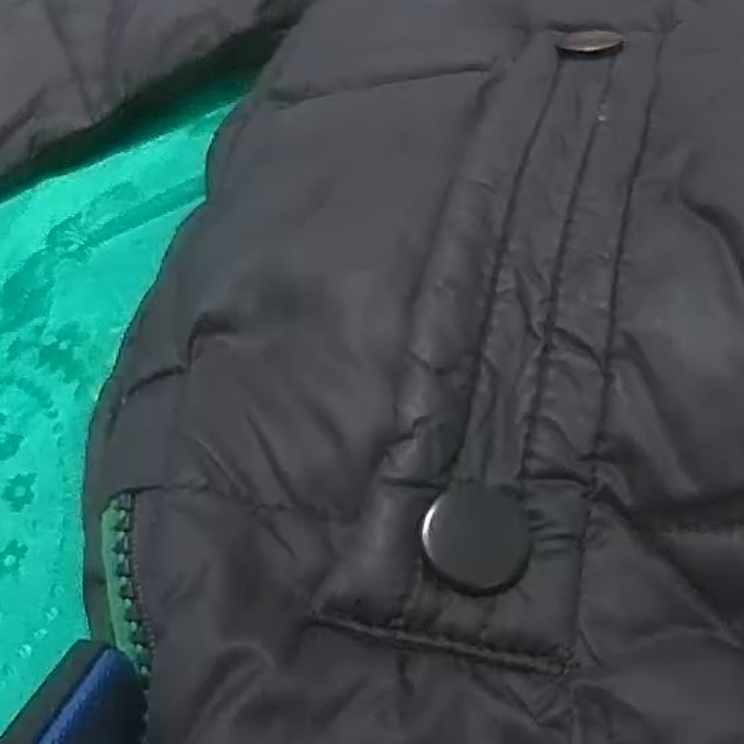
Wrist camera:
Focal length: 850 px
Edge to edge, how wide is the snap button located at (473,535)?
Roughly 1.5 centimeters
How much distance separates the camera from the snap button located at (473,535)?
Roughly 11.6 centimeters
